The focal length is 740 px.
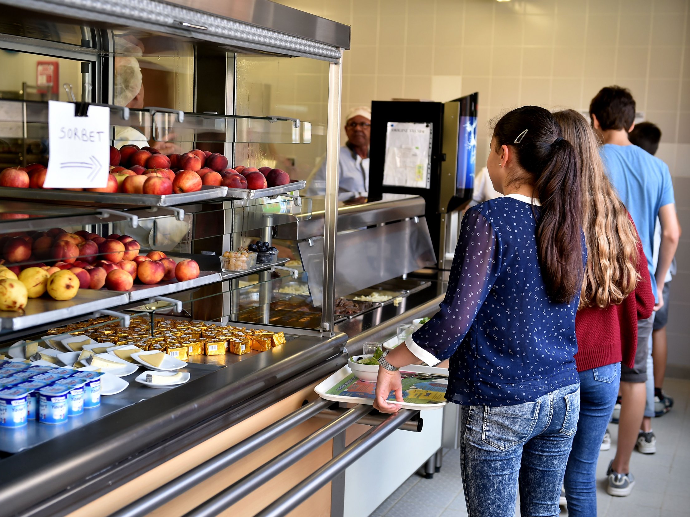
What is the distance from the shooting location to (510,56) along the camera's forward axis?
5.88 metres

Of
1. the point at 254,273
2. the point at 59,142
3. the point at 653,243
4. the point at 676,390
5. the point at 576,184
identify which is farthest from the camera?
the point at 676,390

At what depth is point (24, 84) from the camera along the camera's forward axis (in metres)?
6.50

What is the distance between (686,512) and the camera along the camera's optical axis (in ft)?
11.1

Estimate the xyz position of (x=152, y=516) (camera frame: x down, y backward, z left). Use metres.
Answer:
(0.61, -1.74, 0.45)

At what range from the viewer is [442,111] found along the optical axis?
4.13 m

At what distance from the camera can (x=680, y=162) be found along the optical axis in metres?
5.61

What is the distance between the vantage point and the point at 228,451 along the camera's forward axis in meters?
1.69

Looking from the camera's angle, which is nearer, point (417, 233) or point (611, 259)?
point (611, 259)

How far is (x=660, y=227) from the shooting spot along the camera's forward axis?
432 cm

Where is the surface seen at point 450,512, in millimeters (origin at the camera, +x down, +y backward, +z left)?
(1132, -3290, -468)

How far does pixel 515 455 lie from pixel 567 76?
4.49m

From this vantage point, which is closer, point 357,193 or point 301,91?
point 301,91

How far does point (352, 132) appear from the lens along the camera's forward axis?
233 inches

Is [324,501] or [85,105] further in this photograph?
[324,501]

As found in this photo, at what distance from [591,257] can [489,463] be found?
0.68 meters

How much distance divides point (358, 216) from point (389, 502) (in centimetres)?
132

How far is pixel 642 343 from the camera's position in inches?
134

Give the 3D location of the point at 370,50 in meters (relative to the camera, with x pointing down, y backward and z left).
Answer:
(-1.78, -6.30, -0.22)

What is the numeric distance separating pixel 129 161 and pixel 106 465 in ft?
3.02

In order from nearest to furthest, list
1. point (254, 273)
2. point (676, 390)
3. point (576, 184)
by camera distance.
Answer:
point (576, 184) → point (254, 273) → point (676, 390)

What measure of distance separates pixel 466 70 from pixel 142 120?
4.64 metres

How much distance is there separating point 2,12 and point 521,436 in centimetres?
161
